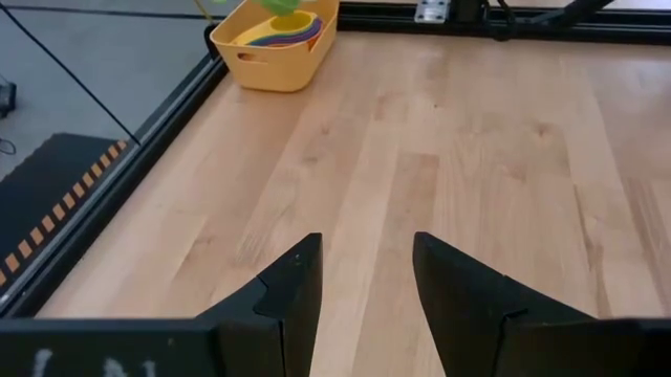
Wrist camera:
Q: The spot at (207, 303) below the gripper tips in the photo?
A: Yes.
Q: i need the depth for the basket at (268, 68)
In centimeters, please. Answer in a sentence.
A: The basket at (268, 68) lies at roughly 46.5 cm from the camera.
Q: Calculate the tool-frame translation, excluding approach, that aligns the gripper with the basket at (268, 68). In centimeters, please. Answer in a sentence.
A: For the TCP to aim directly at the basket at (268, 68), the required in-plane correction is 10.7 cm left and 5.7 cm up.
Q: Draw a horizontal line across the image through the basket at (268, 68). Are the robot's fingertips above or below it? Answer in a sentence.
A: In the image, the robot's fingertips are below the basket at (268, 68).
